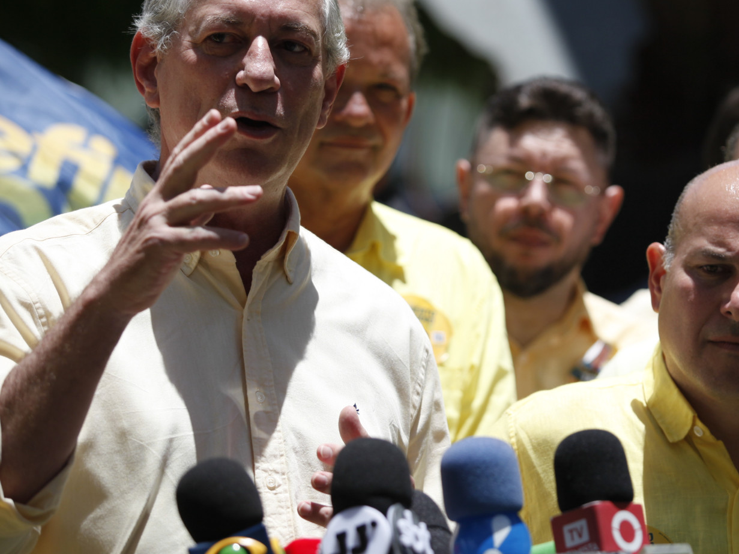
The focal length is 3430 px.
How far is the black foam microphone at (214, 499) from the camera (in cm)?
251.7
